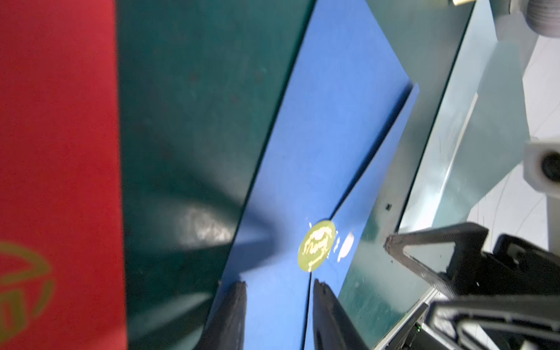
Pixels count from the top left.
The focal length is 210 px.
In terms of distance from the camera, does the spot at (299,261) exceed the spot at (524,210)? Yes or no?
No
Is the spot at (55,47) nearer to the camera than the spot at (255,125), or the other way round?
Between the spot at (55,47) and the spot at (255,125), the nearer to the camera turns out to be the spot at (55,47).
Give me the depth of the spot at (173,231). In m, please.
The z-distance from the camera to the spot at (173,231) is 0.070 metres.
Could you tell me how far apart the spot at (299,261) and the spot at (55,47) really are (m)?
The spot at (299,261) and the spot at (55,47) sit about 0.116 metres from each other.
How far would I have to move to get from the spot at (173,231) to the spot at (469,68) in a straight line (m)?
The straight-line distance between the spot at (173,231) and the spot at (469,68) is 0.290 metres.
